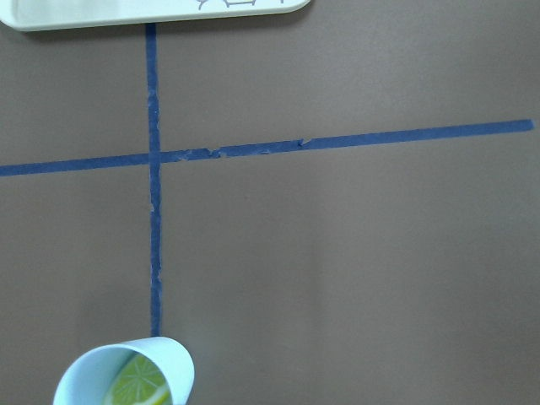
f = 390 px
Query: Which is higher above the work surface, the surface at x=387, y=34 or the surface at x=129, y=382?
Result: The surface at x=129, y=382 is higher.
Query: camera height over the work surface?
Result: The camera is at 32.9 cm.
